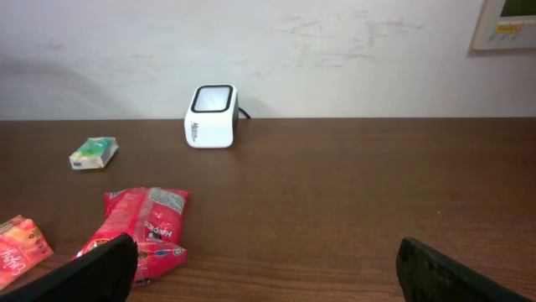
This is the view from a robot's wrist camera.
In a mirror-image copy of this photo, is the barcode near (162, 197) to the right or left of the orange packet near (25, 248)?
left
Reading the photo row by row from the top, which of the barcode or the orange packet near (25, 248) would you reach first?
the barcode
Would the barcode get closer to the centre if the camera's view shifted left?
yes
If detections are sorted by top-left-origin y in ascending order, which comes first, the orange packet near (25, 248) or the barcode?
the barcode
